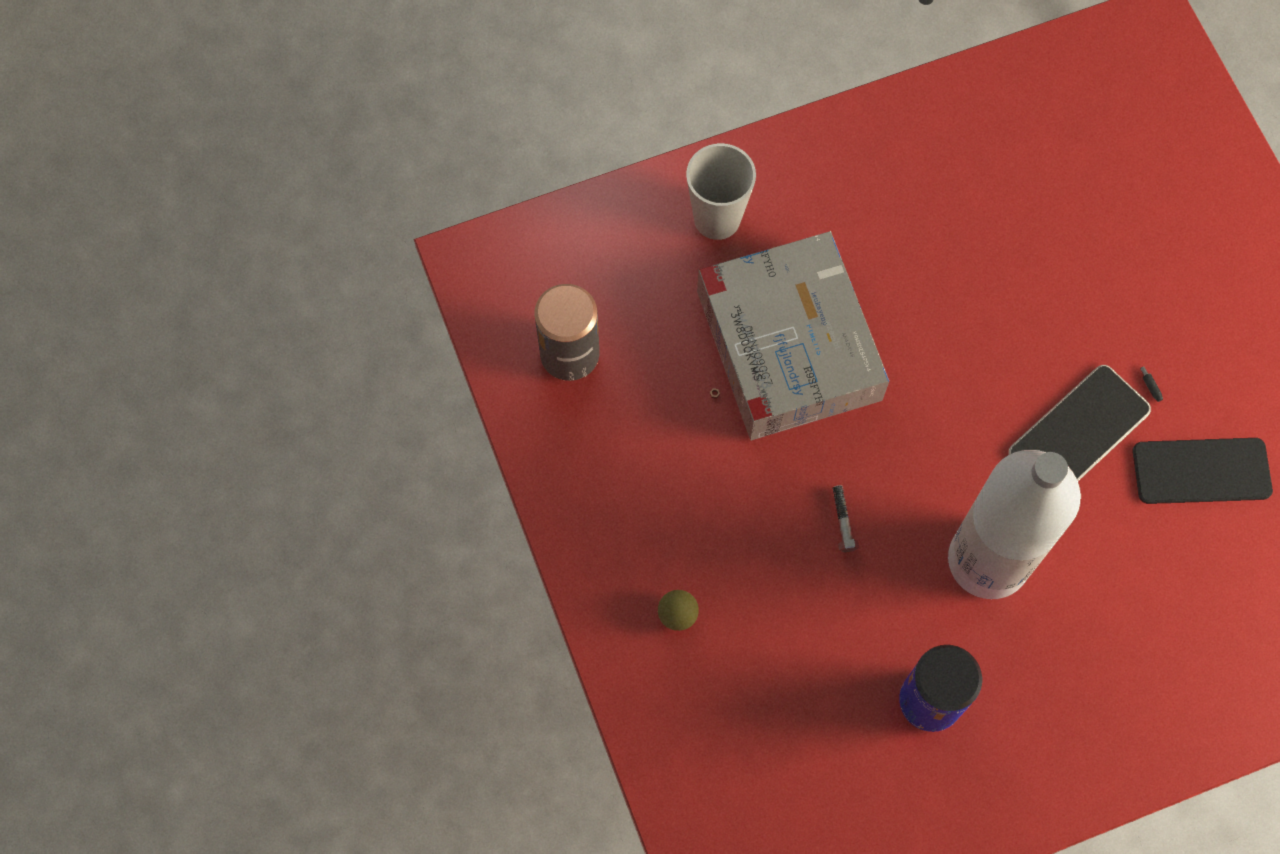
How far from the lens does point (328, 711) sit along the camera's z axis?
9.148 feet

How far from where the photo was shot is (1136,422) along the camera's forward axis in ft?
6.517

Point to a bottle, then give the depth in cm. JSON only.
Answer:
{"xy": [1013, 523], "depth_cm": 170.6}

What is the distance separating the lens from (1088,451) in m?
1.975

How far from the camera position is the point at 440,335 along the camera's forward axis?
299.7 cm

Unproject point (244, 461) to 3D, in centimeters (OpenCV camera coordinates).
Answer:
(-63.5, 5.5, 292.4)

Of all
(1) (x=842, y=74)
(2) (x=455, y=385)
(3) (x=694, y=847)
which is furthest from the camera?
(1) (x=842, y=74)

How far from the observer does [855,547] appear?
1931 mm

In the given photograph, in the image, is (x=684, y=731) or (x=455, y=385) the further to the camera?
(x=455, y=385)

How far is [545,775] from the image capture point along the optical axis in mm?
2756

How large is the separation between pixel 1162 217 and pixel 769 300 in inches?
18.83

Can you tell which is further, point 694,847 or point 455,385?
point 455,385

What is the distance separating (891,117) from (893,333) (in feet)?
0.894

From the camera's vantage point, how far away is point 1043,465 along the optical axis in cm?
165.1

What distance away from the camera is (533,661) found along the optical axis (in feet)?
9.234

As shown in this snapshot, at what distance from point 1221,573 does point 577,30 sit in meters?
1.681

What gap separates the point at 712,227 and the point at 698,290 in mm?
72

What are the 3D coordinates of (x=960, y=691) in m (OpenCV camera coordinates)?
(0.312, 0.258, 1.772)

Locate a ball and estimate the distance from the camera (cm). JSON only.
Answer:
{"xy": [678, 610], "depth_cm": 188.1}
